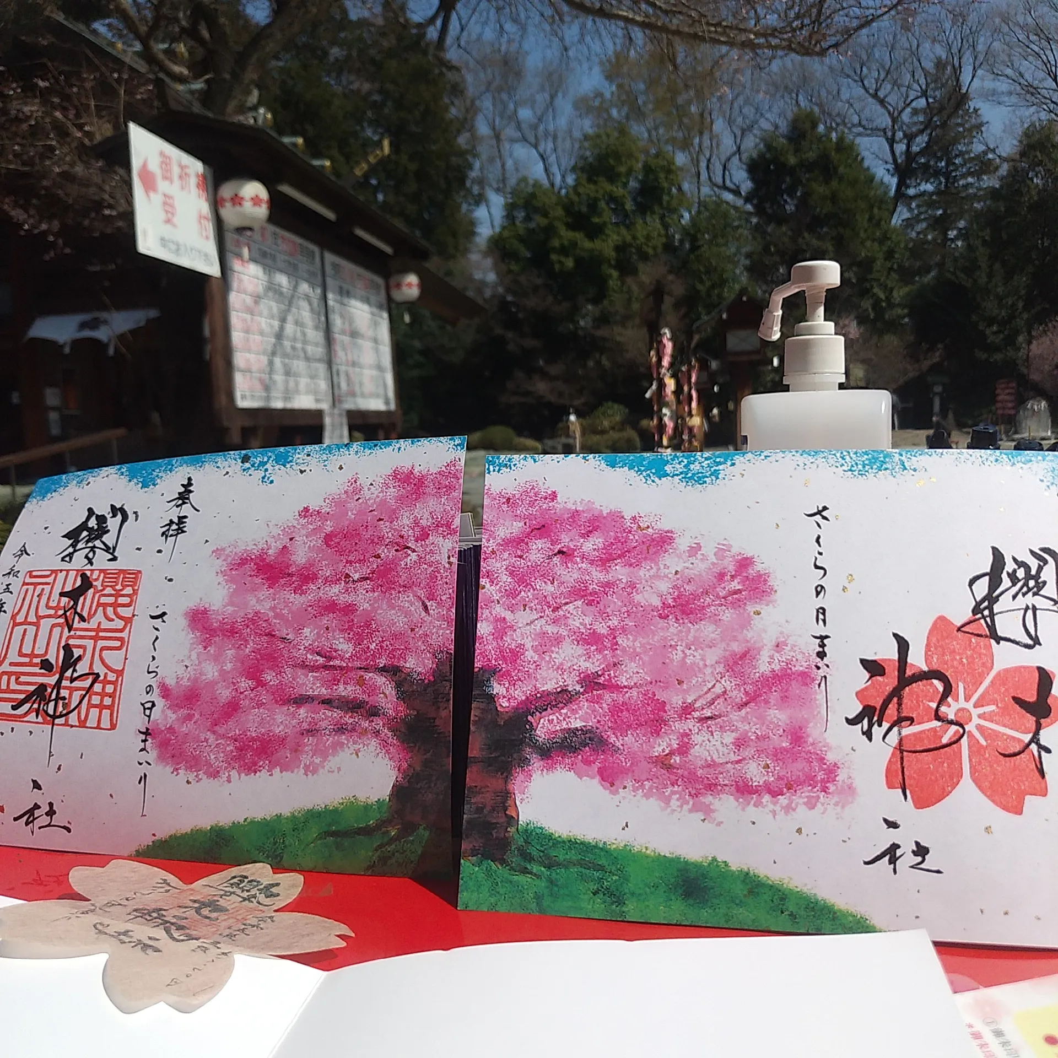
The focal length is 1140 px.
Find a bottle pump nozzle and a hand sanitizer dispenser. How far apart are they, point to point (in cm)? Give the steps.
Bottle pump nozzle: pixel (811, 334), depth ≈ 65.2 cm
Hand sanitizer dispenser: pixel (814, 380), depth ≈ 64.6 cm
Difference in the image plane ≈ 2.7 cm
Depth difference = 65.2 - 64.6 = 0.6 cm
Total distance = sqrt(difference in the image plane^2 + depth difference^2) = sqrt(2.7^2 + 0.6^2) = 2.8 cm
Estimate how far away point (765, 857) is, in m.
0.496
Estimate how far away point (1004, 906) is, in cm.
47.4
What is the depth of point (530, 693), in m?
0.537
